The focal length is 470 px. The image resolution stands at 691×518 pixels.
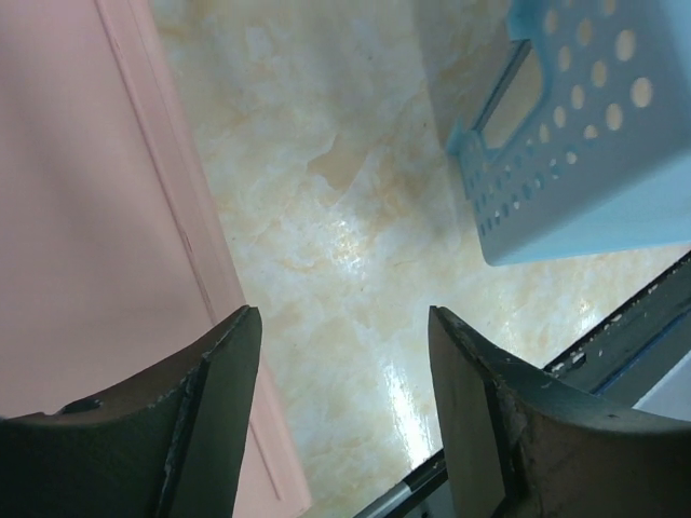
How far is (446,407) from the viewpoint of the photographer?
123 millimetres

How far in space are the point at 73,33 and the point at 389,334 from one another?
0.815 ft

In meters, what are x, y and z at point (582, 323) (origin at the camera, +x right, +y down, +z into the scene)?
(0.223, 0.060, 0.437)

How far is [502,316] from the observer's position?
14.93 inches

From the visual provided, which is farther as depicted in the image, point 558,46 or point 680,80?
point 558,46

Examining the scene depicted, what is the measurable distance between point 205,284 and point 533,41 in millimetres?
155

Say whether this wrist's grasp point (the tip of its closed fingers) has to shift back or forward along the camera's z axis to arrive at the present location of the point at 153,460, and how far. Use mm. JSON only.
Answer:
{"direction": "back", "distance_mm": 84}

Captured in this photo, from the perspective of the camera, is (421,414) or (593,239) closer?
(593,239)

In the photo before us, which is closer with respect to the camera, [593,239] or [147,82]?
[147,82]

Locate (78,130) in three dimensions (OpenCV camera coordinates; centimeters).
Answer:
(-8.2, -4.0, 14.2)

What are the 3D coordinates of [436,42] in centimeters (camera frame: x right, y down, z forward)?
(5.9, -13.9, 29.9)

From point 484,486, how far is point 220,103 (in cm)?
21.6

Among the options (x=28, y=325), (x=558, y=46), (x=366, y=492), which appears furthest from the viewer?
(x=366, y=492)

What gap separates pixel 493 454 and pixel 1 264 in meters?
0.146

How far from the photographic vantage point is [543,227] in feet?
0.686

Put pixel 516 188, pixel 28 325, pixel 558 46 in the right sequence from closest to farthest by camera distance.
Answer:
pixel 28 325, pixel 558 46, pixel 516 188

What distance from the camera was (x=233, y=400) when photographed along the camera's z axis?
11.0 centimetres

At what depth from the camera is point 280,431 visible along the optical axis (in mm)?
200

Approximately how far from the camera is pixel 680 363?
1.780ft

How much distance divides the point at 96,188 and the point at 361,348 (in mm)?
207

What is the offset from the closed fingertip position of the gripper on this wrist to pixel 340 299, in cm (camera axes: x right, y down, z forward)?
(-0.3, 0.7, 15.0)

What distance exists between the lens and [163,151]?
0.511 feet

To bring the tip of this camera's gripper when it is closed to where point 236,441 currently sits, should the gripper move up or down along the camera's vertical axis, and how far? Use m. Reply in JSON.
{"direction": "down", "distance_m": 0.026}

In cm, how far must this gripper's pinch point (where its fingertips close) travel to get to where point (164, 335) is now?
6.8

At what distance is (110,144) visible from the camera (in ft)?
0.483

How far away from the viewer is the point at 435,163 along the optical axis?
1.039 feet

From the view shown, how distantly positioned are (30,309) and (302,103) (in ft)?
0.569
